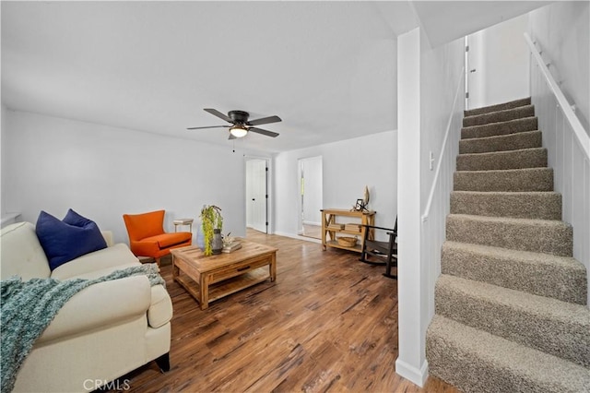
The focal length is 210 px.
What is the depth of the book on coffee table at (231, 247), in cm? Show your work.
Edge pixels: (222, 250), (241, 244)
Actual size ≈ 24.2 cm
Size in the image = sqrt((241 - 222)^2 + (250 - 244)^2) = 20 px
Distance = focal length * actual size / size in the image = 210 * 24.2 / 20 = 254.1 cm
